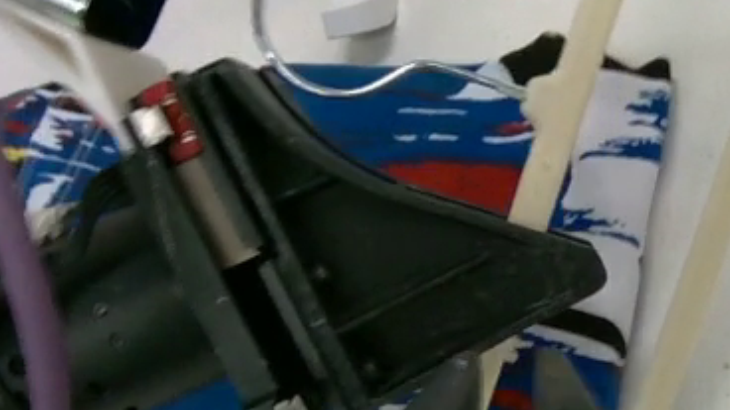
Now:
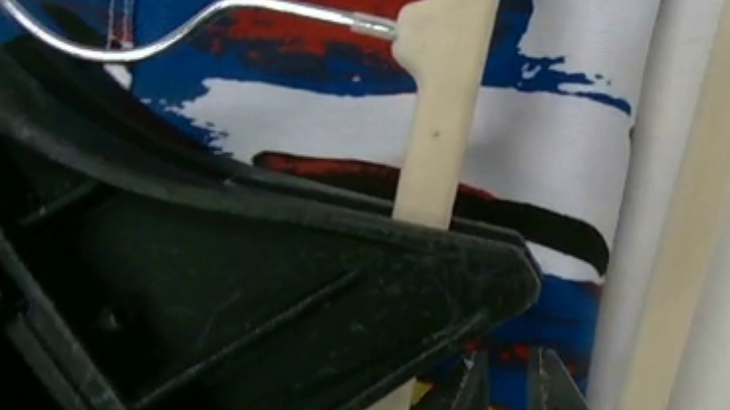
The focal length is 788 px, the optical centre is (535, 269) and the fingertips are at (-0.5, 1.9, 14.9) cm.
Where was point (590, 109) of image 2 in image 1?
[610, 243]
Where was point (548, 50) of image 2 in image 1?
[582, 205]
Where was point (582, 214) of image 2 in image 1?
[606, 315]
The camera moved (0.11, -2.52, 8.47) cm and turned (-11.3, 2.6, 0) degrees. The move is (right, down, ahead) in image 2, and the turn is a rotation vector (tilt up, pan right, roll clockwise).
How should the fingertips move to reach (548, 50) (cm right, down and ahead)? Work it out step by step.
Same point in image 1: (582, 205)
Lens distortion: small
With the camera's turn undone = (582, 205) rotated by (11.3, -2.6, 0) degrees = (547, 44)
Parallax in y = 44 - 50 = -6 px, too small to triangulate
Estimated depth ≈ 19.3 cm
Right of the camera = (x - centre x) * depth / focal length = (548 - 535) * 19.3 / 788 = 0.3 cm
Down from the camera = (y - centre y) * depth / focal length = (50 - 269) * 19.3 / 788 = -5.4 cm
Offset = (right, down, depth) - fingertips = (0.3, -5.4, 19.3) - (-0.5, 1.9, 14.9) = (0.8, -7.3, 4.4) cm
Would the fingertips close on that exact spot? no
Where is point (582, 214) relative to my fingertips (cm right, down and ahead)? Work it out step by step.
Same point in image 1: (606, 315)
Lens distortion: small
With the camera's turn undone = (606, 315) rotated by (11.3, -2.6, 0) degrees = (570, 159)
Parallax in y = 159 - 214 = -55 px
Pixels from centre = 159 - 269 = -110 px
Depth = (focal length * move down - pixels from centre * move ahead) / parallax = (788 * (-2.52) - (-110) * 8.47) / (-55) = (-1985.76 - (-931.7)) / (-55) = -1054.06 / (-55) = 19.2 cm
Right of the camera = (x - centre x) * depth / focal length = (582 - 535) * 19.2 / 788 = 1.1 cm
Down from the camera = (y - centre y) * depth / focal length = (214 - 269) * 19.2 / 788 = -1.3 cm
Offset = (right, down, depth) - fingertips = (1.1, -1.3, 19.2) - (-0.5, 1.9, 14.9) = (1.6, -3.2, 4.3) cm
Would the fingertips close on that exact spot? no
